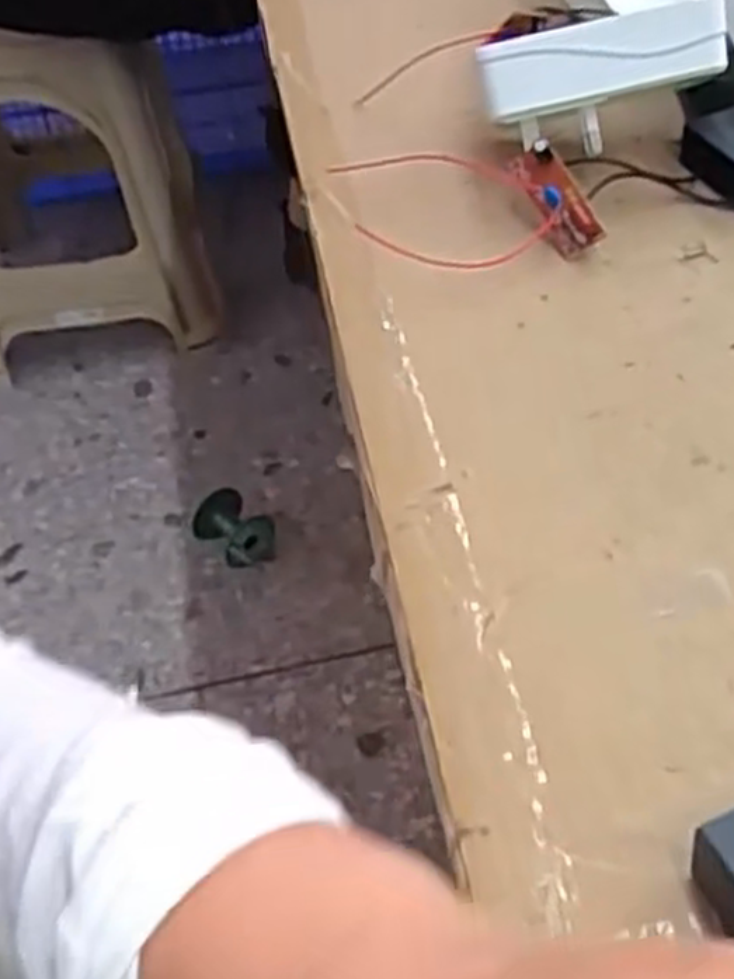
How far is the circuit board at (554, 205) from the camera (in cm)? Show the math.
Endpoints: (526, 149), (584, 252)
Physical span ≈ 4.1 cm
Apparent span = sqrt((584 - 526)^2 + (252 - 149)^2) = 118 px
Focal length ≈ 1080 px
Distance from the camera = focal length * physical span / apparent span = 1080 * 4.1 / 118 = 37.5 cm
